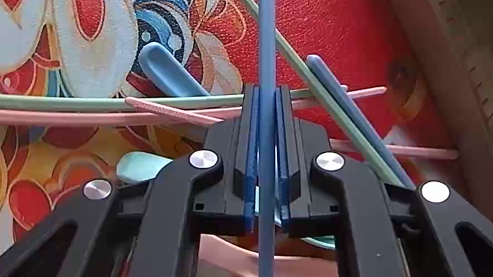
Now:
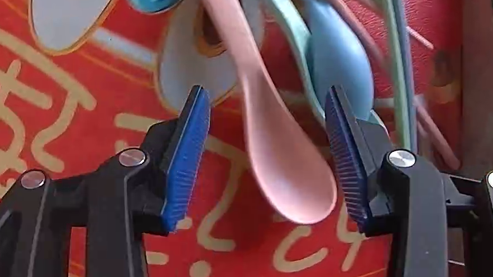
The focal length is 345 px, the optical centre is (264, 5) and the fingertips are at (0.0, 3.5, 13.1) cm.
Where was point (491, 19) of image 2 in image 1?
[424, 1]
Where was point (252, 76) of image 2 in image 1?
[243, 263]
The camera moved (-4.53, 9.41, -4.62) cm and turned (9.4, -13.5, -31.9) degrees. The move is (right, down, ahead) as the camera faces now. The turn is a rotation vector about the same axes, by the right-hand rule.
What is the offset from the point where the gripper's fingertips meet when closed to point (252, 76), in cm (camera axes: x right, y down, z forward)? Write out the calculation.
Match in image 1: (243, 263)
Lens distortion: too large to triangulate
Estimated depth: about 16.1 cm
Right of the camera = (x - centre x) * depth / focal length = (252 - 264) * 16.1 / 345 = -0.6 cm
Down from the camera = (y - centre y) * depth / focal length = (76 - 5) * 16.1 / 345 = 3.3 cm
Offset = (right, down, depth) - fingertips = (-0.6, 3.3, 16.1) - (0.0, 3.5, 13.1) = (-0.6, -0.2, 3.0) cm
Between the fingers? no
